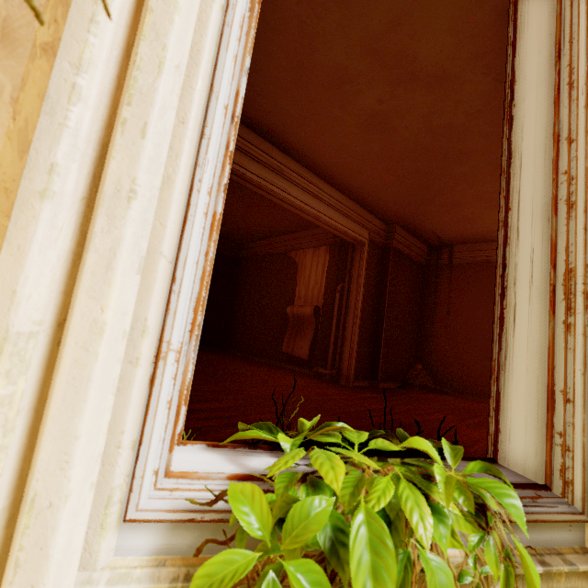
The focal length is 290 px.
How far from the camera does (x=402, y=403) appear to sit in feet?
16.7

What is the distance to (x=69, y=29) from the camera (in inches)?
17.8

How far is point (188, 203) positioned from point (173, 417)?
46 cm

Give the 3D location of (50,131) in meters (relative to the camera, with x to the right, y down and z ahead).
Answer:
(-0.36, -0.24, 0.43)

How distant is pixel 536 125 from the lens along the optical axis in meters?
1.08

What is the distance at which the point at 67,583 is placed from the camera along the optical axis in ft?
1.42

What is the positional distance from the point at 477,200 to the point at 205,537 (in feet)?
21.3

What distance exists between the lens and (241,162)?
4.36 m

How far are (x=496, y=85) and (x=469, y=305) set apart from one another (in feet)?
17.7

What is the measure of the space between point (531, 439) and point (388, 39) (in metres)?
3.51

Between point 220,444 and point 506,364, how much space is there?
0.99 m

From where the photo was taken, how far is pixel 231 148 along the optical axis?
898mm

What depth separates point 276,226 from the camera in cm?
835

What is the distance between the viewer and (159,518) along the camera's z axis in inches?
21.8

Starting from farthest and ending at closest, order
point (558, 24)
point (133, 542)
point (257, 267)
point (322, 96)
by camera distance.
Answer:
point (257, 267)
point (322, 96)
point (558, 24)
point (133, 542)

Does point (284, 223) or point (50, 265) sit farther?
point (284, 223)

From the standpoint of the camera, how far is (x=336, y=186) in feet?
18.7

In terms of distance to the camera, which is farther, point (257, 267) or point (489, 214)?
point (257, 267)

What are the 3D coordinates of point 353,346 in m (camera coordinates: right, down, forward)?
(1.26, 1.13, 6.27)

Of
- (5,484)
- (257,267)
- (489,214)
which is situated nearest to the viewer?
(5,484)

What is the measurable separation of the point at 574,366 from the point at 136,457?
45.5 inches

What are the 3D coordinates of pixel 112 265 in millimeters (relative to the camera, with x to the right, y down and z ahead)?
(-287, -44, 465)

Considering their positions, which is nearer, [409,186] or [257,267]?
[409,186]
